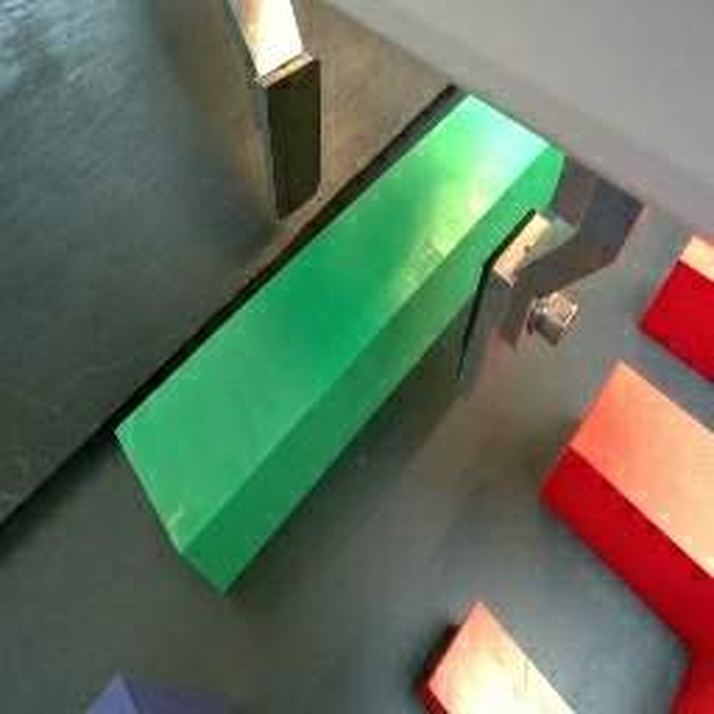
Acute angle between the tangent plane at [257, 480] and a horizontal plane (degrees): 89
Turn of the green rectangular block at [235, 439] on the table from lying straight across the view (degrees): 44
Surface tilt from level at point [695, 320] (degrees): 89
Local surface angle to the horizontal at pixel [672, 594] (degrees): 90
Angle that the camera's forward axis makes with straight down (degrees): 34
